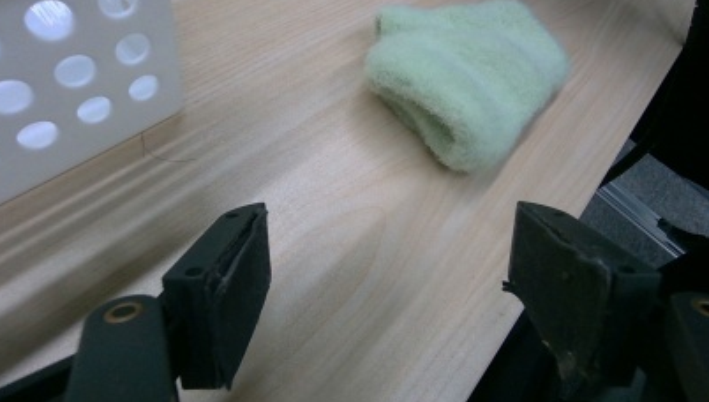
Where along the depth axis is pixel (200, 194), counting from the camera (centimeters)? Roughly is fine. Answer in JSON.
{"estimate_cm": 13}
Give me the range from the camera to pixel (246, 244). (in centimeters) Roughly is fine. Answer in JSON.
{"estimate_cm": 8}
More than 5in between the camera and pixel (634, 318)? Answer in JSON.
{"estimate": false}
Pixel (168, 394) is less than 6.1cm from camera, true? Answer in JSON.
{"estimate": true}
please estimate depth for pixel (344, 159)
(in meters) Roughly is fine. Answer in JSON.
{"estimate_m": 0.15}
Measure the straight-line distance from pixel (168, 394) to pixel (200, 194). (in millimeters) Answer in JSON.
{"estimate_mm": 89}
